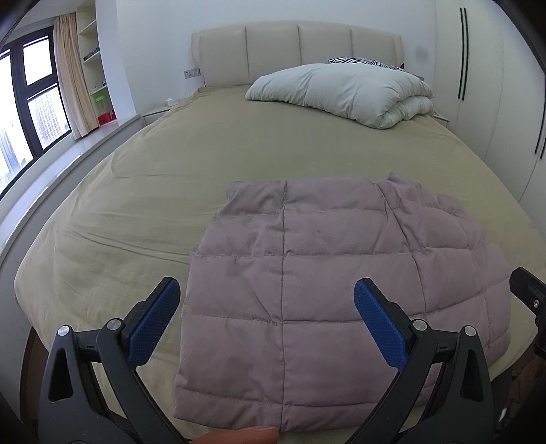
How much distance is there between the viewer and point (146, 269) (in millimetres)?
270

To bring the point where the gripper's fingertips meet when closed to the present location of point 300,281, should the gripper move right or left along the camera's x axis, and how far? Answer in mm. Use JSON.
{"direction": "right", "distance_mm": 35}

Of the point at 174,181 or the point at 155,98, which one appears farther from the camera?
the point at 155,98

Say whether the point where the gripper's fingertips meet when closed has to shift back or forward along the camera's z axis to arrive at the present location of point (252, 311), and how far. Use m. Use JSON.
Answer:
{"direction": "forward", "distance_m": 0.067}

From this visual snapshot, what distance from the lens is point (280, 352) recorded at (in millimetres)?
163

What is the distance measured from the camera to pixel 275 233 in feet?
0.889

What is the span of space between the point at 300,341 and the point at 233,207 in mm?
214

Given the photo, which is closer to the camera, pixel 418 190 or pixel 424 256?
pixel 424 256

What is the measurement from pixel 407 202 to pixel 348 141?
0.342 meters

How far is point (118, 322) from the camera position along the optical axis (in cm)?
6.6

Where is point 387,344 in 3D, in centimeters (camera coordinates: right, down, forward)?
(5.3, 5.4, 7.1)

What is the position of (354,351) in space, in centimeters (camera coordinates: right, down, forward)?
(7.8, 11.6, 15.1)

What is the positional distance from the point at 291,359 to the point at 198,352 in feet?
0.288

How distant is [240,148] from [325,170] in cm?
25.2

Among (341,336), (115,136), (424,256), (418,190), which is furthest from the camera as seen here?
(115,136)

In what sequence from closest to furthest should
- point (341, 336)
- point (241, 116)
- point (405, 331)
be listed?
point (405, 331), point (341, 336), point (241, 116)

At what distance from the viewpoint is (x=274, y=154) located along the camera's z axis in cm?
51.0

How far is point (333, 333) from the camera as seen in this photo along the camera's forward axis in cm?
16.8

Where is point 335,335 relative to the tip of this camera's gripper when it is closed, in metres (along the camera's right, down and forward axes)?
(0.062, 0.069, 0.036)

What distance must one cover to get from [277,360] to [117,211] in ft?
1.419

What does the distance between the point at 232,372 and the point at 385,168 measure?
0.477 metres

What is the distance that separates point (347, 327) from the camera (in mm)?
170

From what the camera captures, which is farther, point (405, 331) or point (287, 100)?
point (287, 100)

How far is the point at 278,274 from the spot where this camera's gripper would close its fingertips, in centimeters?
9.7

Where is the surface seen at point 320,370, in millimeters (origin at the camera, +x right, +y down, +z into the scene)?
(46, 126, 143)

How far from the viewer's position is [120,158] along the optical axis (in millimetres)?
630

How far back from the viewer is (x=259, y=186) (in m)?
0.343
